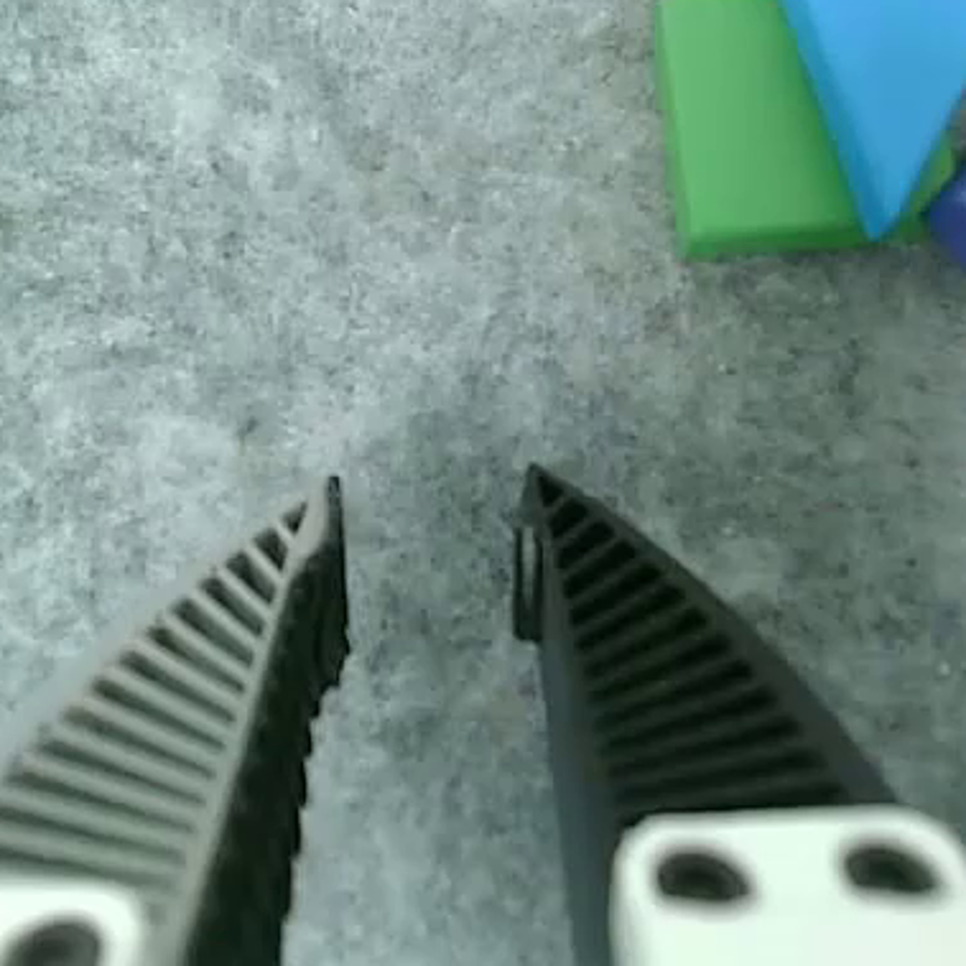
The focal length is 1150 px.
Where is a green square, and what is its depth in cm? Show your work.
Position in the image: (740, 126)
Endpoints: (665, 130), (820, 115)
Size in the image = sqrt((820 - 665)^2 + (130 - 115)^2) = 156 px
Physical size: about 1.9 cm
Depth = focal length * physical size / size in the image = 1150 * 1.9 / 156 = 14.0 cm
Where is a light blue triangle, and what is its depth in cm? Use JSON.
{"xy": [878, 26], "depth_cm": 13.7}
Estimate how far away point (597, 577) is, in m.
0.116
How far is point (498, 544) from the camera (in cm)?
14.3
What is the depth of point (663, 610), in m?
0.107
